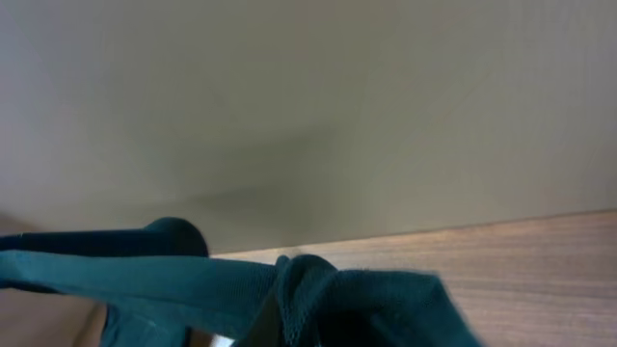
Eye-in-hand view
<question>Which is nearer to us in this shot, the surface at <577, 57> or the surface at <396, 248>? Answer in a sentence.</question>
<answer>The surface at <577, 57> is closer.</answer>
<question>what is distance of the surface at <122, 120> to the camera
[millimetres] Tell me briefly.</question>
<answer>423 millimeters, roughly.</answer>
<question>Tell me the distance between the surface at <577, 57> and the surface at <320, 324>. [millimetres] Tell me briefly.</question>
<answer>Somewhere around 346 millimeters.</answer>
